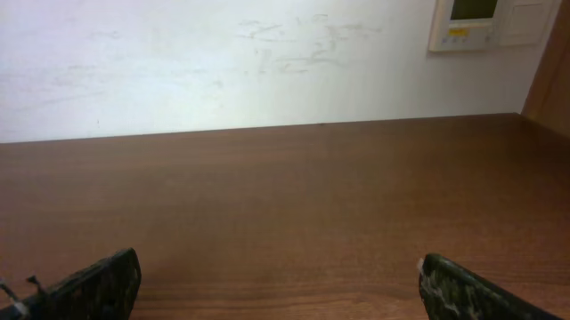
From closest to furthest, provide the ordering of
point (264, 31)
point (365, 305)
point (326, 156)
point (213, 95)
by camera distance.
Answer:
1. point (365, 305)
2. point (326, 156)
3. point (264, 31)
4. point (213, 95)

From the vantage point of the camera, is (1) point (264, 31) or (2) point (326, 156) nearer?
(2) point (326, 156)

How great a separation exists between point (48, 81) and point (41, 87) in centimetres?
2.2

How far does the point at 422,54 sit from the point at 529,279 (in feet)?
1.444

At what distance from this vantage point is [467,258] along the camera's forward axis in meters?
0.300

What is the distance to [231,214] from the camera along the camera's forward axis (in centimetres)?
37.8

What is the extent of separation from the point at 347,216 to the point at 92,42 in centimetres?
54.7

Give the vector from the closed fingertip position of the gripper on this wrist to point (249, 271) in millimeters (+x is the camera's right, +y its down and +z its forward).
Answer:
(-34, 81, 204)

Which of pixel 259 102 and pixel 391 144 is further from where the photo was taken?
pixel 259 102

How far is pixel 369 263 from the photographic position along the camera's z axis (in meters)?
0.300

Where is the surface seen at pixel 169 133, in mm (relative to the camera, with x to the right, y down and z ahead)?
(-242, -56, 619)

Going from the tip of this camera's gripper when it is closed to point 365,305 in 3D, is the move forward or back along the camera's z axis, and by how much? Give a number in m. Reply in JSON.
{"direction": "forward", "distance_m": 0.165}

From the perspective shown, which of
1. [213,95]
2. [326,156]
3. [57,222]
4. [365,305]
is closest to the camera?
[365,305]

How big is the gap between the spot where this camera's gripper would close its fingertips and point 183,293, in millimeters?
229

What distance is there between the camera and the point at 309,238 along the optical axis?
0.335m

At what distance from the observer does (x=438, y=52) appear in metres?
0.568

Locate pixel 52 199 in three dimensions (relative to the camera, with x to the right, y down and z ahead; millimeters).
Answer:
(-342, 59, 425)

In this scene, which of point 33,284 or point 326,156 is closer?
point 33,284

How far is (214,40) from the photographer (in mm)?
539

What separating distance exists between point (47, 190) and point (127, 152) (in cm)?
14.1

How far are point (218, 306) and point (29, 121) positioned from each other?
24.07 inches

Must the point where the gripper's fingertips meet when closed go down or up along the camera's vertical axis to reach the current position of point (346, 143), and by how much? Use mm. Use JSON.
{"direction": "up", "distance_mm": 65}

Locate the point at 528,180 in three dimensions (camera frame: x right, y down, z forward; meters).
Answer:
(0.357, 0.031, 0.415)

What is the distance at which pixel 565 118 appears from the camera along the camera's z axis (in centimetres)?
54.7

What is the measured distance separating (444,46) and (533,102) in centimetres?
24.8

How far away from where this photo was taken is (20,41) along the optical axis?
523mm

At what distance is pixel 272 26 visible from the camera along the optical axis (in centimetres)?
53.2
